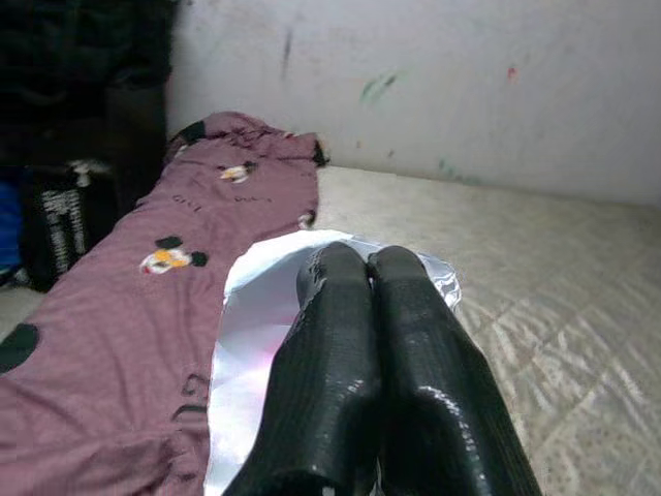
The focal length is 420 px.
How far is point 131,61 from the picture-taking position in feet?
3.303

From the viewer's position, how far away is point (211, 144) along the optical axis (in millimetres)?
1295

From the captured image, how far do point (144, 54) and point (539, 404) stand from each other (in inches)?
44.14

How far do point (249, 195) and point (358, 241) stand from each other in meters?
0.983

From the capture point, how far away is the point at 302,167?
50.13 inches

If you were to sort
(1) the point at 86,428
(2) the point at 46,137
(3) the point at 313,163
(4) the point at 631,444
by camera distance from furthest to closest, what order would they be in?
(3) the point at 313,163 > (2) the point at 46,137 > (4) the point at 631,444 > (1) the point at 86,428

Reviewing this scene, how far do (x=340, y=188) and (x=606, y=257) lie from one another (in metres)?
0.747

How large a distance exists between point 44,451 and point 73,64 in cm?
86.6

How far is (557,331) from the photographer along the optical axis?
2.615ft

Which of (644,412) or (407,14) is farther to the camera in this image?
(407,14)

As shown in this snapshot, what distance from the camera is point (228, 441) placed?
11.1 cm

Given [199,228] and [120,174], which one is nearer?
[199,228]

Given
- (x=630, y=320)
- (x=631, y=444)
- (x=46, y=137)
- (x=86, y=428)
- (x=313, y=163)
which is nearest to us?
(x=86, y=428)

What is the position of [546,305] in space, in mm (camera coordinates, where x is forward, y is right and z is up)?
(870, 448, -128)

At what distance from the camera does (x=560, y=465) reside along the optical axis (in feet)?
1.793

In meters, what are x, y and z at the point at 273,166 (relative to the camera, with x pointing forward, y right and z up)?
(1.250, -0.171, 0.228)

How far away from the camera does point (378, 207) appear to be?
3.902 feet

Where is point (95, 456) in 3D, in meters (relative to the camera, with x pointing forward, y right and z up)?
(0.408, -0.229, -0.207)

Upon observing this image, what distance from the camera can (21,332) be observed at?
608 millimetres

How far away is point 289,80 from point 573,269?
989mm

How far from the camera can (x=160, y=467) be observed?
1.387ft

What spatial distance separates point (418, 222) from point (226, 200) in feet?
1.658

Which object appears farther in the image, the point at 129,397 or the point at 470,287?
the point at 470,287
